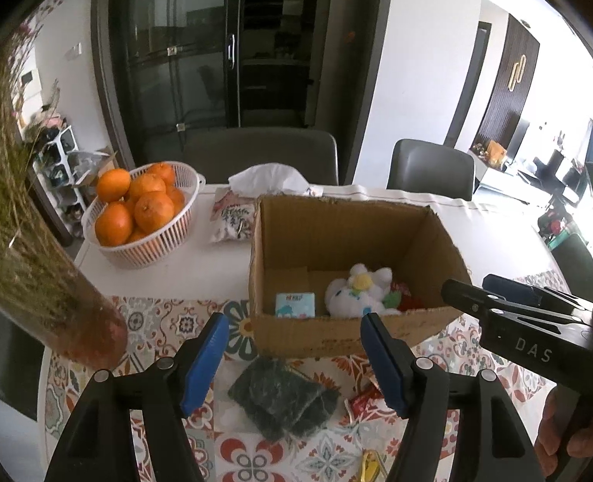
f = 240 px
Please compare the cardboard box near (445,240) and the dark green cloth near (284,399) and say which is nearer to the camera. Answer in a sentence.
The closer one is the dark green cloth.
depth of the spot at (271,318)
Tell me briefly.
177mm.
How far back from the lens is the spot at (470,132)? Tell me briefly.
Approximately 2038mm.
